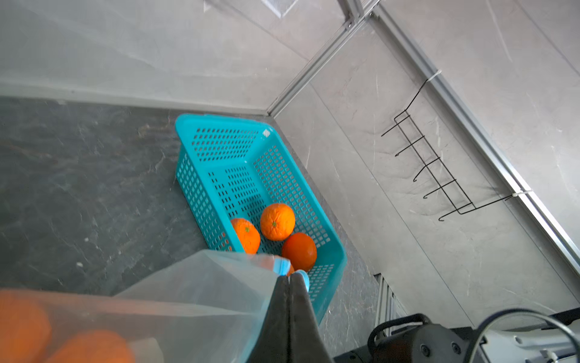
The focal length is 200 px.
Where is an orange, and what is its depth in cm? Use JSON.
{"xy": [278, 220], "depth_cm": 40.9}
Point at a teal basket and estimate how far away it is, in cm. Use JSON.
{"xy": [238, 173], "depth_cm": 49.1}
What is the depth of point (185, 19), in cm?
35.0
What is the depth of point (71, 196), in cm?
25.4
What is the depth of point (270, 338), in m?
0.061
